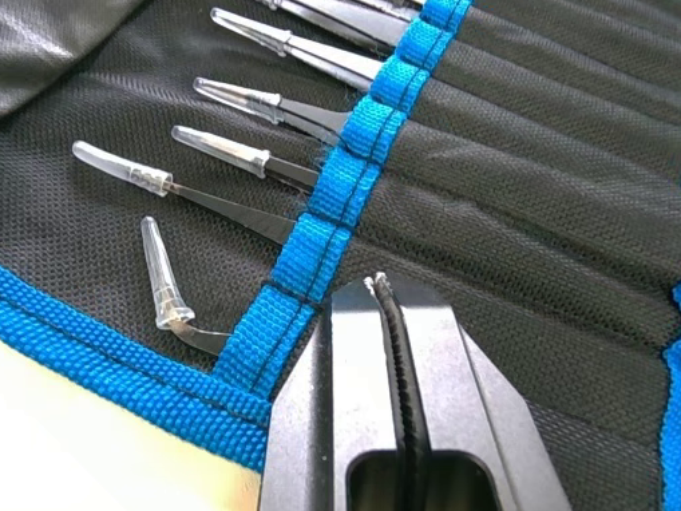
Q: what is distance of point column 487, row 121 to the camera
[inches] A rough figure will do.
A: 5
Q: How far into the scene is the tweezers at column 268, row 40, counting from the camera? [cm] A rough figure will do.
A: 14
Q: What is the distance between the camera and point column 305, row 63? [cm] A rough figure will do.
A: 14
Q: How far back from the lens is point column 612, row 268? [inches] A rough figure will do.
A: 5
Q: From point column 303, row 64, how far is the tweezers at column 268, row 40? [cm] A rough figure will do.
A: 1
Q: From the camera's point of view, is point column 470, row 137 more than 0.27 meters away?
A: no
